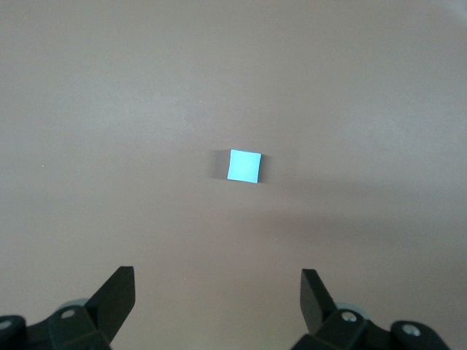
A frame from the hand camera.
The light blue block at 244,165 — how far ahead of the fingertips along the approach axis (m)? Just the number. 0.411
the move, not forward, that aims the claw at the light blue block at 244,165 (m)? Just the number. Count right and up as positive. (0.028, 0.051)
